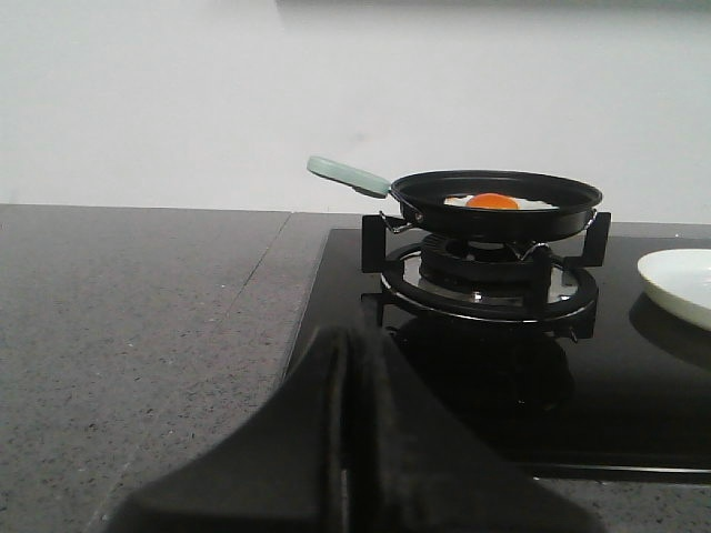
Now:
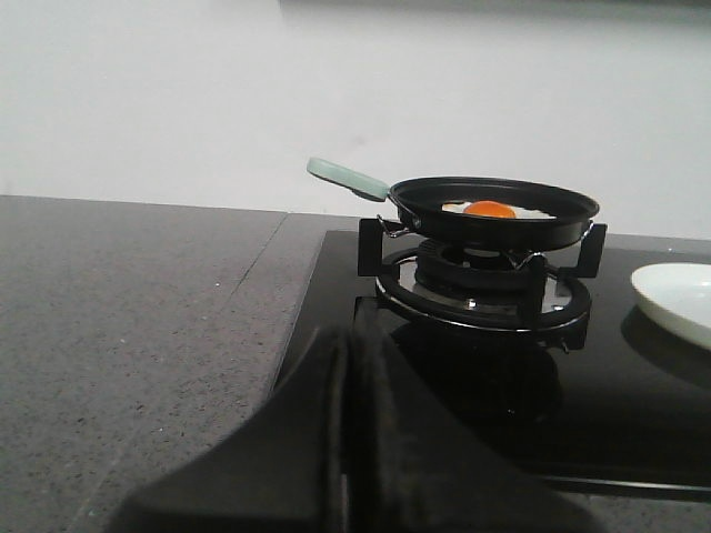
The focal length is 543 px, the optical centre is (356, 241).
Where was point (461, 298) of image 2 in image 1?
[467, 291]
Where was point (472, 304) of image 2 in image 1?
[478, 297]
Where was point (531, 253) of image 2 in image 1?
[535, 244]
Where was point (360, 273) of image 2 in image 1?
[364, 270]
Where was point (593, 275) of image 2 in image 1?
[599, 264]
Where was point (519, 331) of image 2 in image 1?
[526, 322]
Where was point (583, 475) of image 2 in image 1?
[595, 464]
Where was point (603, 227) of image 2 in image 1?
[607, 215]
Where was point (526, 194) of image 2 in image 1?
[528, 186]
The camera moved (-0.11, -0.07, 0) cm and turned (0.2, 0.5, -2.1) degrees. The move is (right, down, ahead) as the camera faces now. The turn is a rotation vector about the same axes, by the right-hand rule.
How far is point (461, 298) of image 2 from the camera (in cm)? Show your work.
Match in image 1: (467, 291)
Lens distortion: small
Corrected for the turn = (467, 291) rotated by (-0.2, -0.5, 2.1) degrees = (460, 297)
Parallax in x = 460 - 461 = -1 px, too small to triangulate
Estimated depth ≈ 42.3 cm
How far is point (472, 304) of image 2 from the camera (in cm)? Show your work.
Match in image 1: (478, 297)
Lens distortion: small
Corrected for the turn = (478, 297) rotated by (-0.2, -0.5, 2.1) degrees = (471, 303)
Parallax in x = 471 - 472 = -1 px, too small to triangulate
Estimated depth ≈ 41.5 cm
